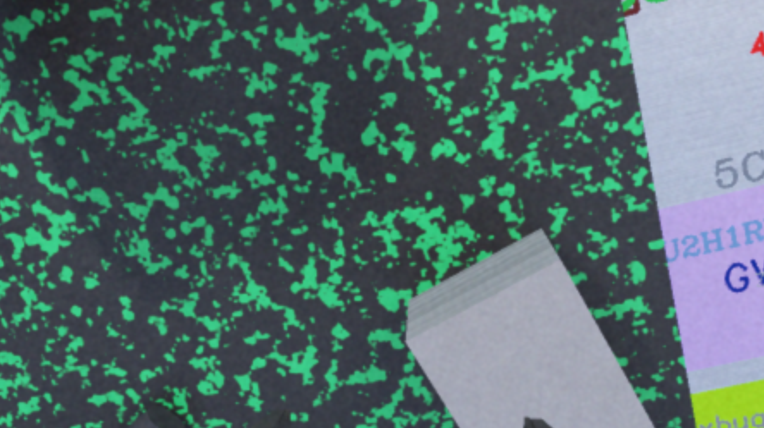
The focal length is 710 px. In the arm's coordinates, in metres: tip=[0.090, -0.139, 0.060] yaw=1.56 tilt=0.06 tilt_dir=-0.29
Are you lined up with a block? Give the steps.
Block: pixel (530, 365)
Where the gripper would land: (412, 317)
Error right in the image ≈ 0.030 m
Error up in the image ≈ 0.000 m
Image right, in the arm's axes = (cos(yaw), sin(yaw)) = (cos(1.56), sin(1.56)) = (0.011, 1.000)
Image up, in the arm's axes = (-sin(yaw), cos(yaw)) = (-1.000, 0.011)
Move = error right × image right + error up × image up = 0.030 × (0.011, 1.000) + 0.000 × (-1.000, 0.011) = (0.000, 0.030) m
Goal = tip + move = (0.090, -0.139) + (0.000, 0.030) = (0.090, -0.109) m
Distance to move = √(0.000² + 0.030²) = 0.030 m
Lined up (within 0.02 m)? 0.030 ≥ 0.02, so no
